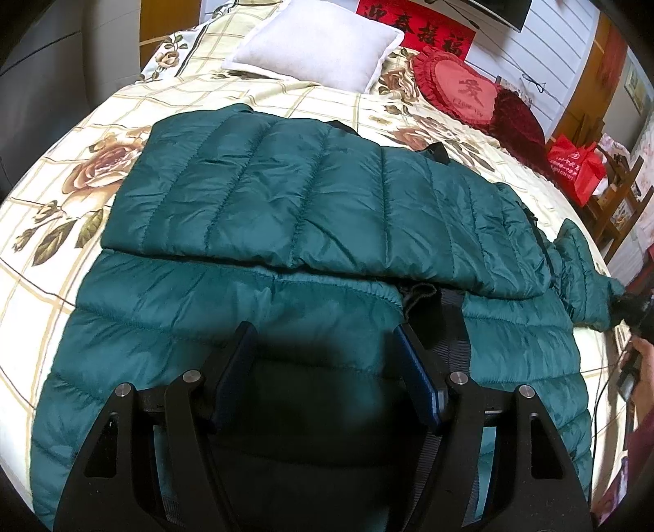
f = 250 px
Which is further off, the point at column 218, row 364 or the point at column 303, row 94? The point at column 303, row 94
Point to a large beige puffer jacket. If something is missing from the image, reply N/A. N/A
